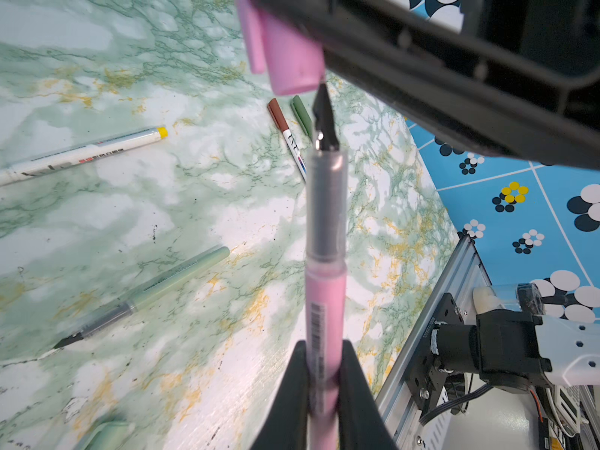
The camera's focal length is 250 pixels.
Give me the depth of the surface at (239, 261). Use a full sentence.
In this image, the depth of the surface at (239, 261) is roughly 0.255 m.

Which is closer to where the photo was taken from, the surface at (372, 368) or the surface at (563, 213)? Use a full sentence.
Looking at the surface at (372, 368) and the surface at (563, 213), the camera sits closer to the surface at (372, 368).

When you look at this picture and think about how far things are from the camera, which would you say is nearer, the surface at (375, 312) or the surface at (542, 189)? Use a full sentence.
Between the surface at (375, 312) and the surface at (542, 189), the one that comes first in depth is the surface at (375, 312).

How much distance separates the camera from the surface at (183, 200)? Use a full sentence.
The camera sees the surface at (183, 200) at a depth of 0.239 m.

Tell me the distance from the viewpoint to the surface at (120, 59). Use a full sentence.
The range from the camera to the surface at (120, 59) is 0.235 m.

